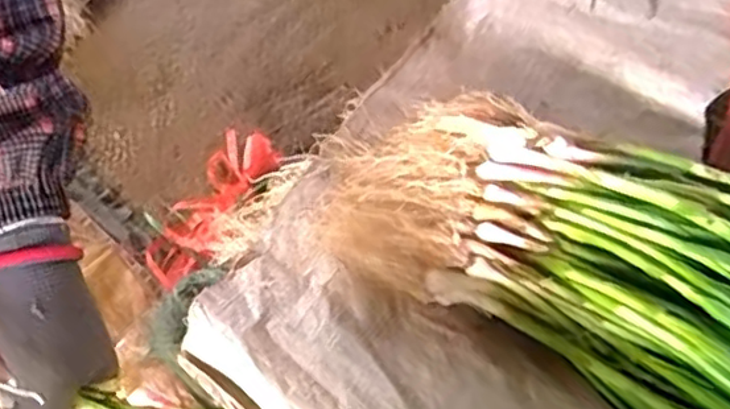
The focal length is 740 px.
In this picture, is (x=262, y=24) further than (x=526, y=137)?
Yes

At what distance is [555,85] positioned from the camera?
71.3 centimetres

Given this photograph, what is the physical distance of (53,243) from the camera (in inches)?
12.96

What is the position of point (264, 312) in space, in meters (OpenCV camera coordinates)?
(-0.078, 0.081, 0.557)

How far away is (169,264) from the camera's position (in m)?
1.23

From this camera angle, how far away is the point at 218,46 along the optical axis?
5.365ft

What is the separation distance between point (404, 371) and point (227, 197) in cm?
85.8

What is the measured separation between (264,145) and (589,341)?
98.8cm

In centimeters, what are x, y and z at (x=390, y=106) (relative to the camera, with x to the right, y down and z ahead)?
(1.6, -8.7, 69.1)

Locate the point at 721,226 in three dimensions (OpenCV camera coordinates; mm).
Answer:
(207, 15, 519)

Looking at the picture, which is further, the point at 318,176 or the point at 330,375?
the point at 318,176

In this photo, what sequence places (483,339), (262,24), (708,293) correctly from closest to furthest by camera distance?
(708,293)
(483,339)
(262,24)

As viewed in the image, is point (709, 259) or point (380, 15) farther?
point (380, 15)

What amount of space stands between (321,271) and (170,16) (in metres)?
1.29

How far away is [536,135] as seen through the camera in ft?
1.81

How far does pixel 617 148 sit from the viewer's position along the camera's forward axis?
1.925 ft

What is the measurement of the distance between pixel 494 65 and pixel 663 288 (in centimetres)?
30.5

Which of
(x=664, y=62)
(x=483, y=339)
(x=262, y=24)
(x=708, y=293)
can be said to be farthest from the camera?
(x=262, y=24)

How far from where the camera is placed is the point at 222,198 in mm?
1324

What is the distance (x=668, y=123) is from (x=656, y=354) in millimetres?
213

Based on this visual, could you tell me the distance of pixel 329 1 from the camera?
6.106 ft

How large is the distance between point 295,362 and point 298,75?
117.5 centimetres

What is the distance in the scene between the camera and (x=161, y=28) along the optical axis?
1.67 m
